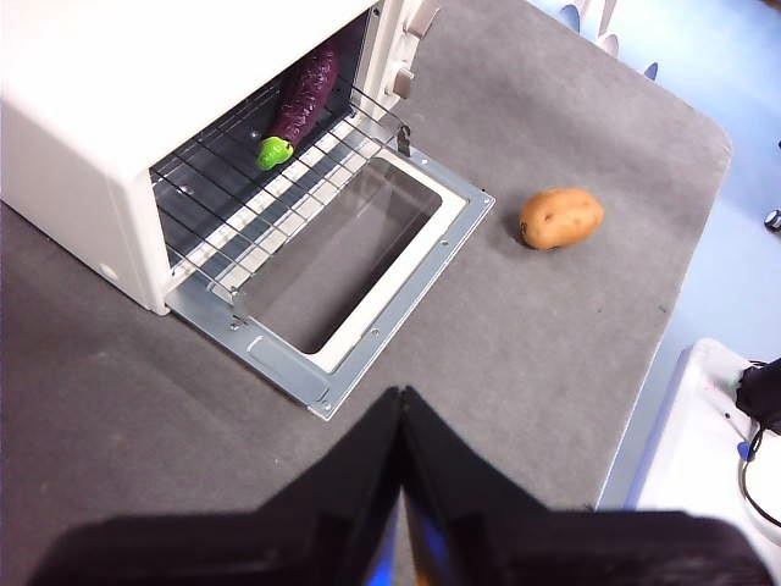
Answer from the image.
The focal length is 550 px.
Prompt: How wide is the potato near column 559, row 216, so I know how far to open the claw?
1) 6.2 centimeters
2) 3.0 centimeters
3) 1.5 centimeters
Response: 1) 6.2 centimeters

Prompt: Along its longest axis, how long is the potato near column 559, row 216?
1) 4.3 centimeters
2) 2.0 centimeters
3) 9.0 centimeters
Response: 3) 9.0 centimeters

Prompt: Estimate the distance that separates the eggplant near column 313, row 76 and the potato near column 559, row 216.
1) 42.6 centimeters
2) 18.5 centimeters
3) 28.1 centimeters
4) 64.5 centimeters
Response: 3) 28.1 centimeters

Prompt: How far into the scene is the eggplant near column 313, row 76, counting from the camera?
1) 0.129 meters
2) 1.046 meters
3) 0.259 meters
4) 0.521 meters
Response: 4) 0.521 meters

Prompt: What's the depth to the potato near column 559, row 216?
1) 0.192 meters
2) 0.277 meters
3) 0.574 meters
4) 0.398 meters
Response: 3) 0.574 meters

